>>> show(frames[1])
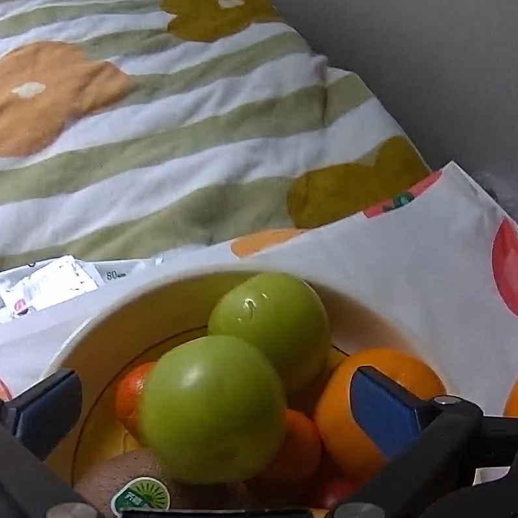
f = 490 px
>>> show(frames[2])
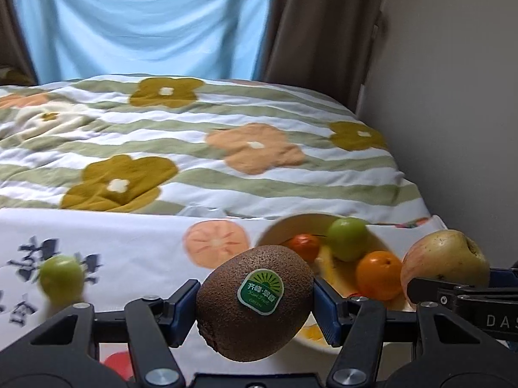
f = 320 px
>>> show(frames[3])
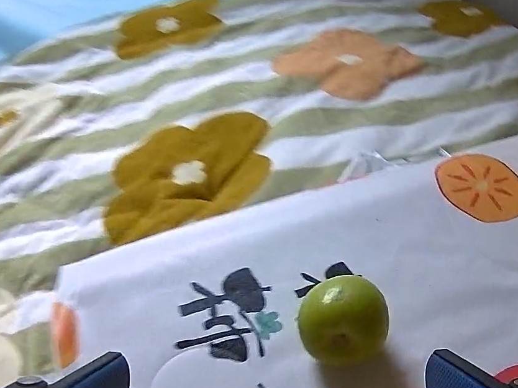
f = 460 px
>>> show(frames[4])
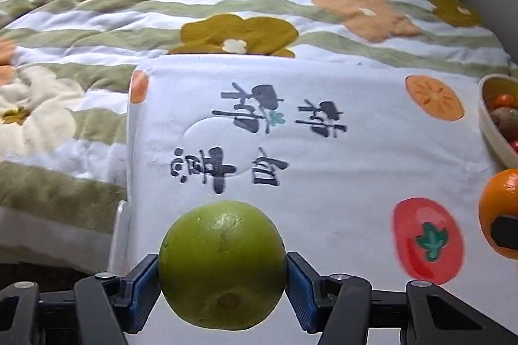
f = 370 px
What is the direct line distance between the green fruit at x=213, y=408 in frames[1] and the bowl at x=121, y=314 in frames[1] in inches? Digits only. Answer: 3.1
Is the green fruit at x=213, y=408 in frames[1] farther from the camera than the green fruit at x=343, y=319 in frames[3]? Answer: no
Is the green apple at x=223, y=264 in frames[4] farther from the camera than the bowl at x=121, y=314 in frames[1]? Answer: no
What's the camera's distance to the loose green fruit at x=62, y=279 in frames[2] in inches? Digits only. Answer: 10.4
